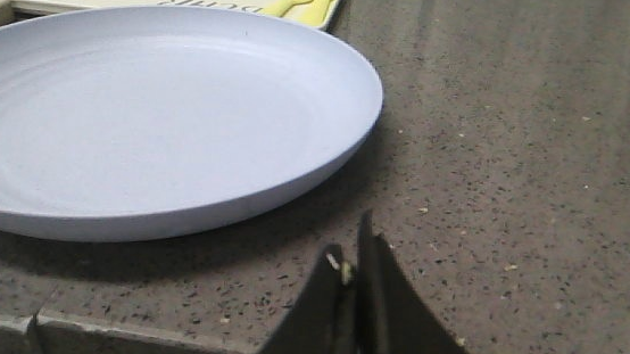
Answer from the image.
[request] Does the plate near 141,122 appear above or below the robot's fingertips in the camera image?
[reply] Above.
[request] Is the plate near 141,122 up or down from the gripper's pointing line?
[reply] Down.
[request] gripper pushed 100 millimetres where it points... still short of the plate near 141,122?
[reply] Yes.
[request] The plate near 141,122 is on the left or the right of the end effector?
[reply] Left.
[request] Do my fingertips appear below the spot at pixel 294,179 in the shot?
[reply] Yes.
